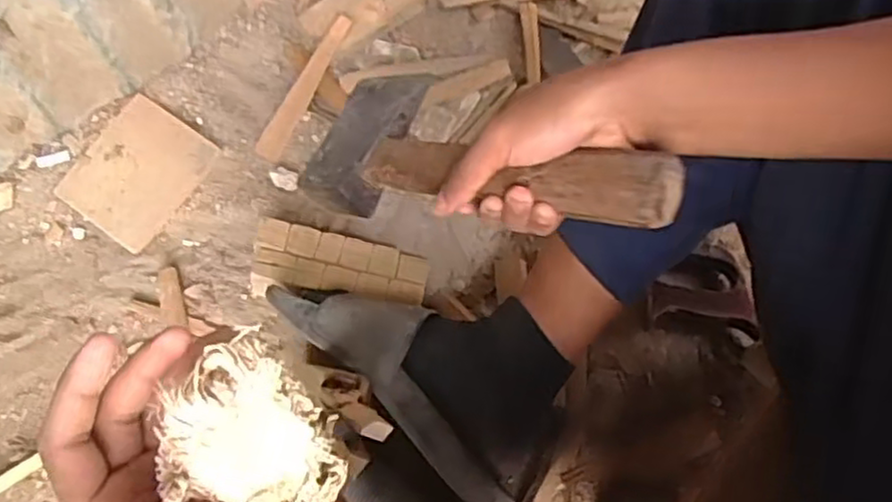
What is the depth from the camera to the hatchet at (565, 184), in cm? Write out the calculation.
Opposite edges: (313, 154), (684, 171)
Physical size across the view ≈ 22.4 cm
Size in the image = √((684 - 313)² + (171 - 154)²) = 371 px
Focal length ≈ 710 px
Distance from the camera = focal length × physical size / size in the image = 710 × 22.4 / 371 = 42.9 cm
